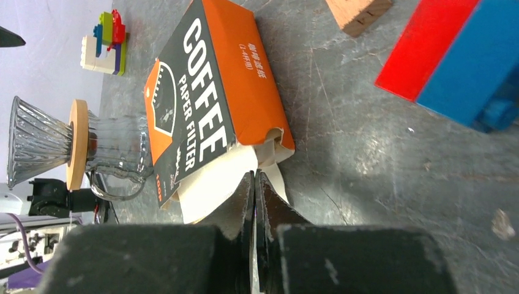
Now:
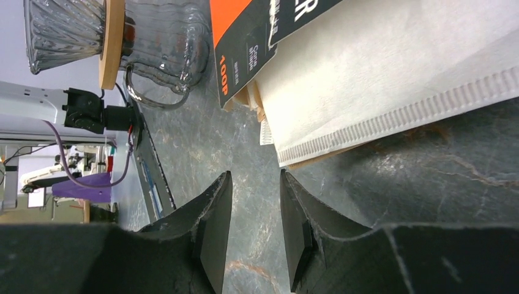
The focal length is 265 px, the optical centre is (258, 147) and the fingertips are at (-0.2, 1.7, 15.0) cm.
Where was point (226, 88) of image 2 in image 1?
[160, 197]
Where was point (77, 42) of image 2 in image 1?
[49, 155]
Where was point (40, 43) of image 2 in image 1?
[19, 156]
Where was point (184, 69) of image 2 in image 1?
[139, 164]
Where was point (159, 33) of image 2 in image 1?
[117, 140]
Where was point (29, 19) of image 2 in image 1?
[12, 138]
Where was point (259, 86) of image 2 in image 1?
[178, 196]
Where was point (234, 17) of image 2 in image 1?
[162, 151]
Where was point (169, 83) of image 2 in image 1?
[127, 177]
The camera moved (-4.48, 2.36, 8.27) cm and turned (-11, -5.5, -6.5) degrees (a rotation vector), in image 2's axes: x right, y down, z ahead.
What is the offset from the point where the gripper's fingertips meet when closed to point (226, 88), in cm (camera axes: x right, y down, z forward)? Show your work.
In image 1: (160, 197)
Lens distortion: small
Without the rotation = (160, 197) rotated by (11, 5.5, 6.5) degrees = (187, 135)
Shift in y = 135 - 88 = 47 px
Pixels from centre = 135 - 147 = -12 px
Depth = (focal length * move down - pixels from centre * move ahead) / shift = (265 * 2.36 - (-12) * 8.27) / 47 = (625.4 - (-99.24)) / 47 = 724.64 / 47 = 15.4 cm
Right of the camera = (x - centre x) * depth / focal length = (226 - 258) * 15.4 / 265 = -1.9 cm
Down from the camera = (y - centre y) * depth / focal length = (88 - 147) * 15.4 / 265 = -3.4 cm
Offset = (right, down, depth) - fingertips = (-1.9, -3.4, 15.4) - (-0.2, 1.7, 15.0) = (-1.7, -5.1, 0.4) cm
Between the fingers? no
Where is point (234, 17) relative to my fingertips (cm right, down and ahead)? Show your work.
In image 1: (162, 151)
Lens distortion: small
Without the rotation = (162, 151) rotated by (11, 5.5, 6.5) degrees = (191, 91)
Shift in y = 91 - 17 = 74 px
Pixels from centre = 91 - 147 = -56 px
Depth = (focal length * move down - pixels from centre * move ahead) / shift = (265 * 2.36 - (-56) * 8.27) / 74 = (625.4 - (-463.12)) / 74 = 1088.52 / 74 = 14.7 cm
Right of the camera = (x - centre x) * depth / focal length = (234 - 258) * 14.7 / 265 = -1.3 cm
Down from the camera = (y - centre y) * depth / focal length = (17 - 147) * 14.7 / 265 = -7.2 cm
Offset = (right, down, depth) - fingertips = (-1.3, -7.2, 14.7) - (-0.2, 1.7, 15.0) = (-1.1, -8.9, -0.3) cm
Between the fingers? no
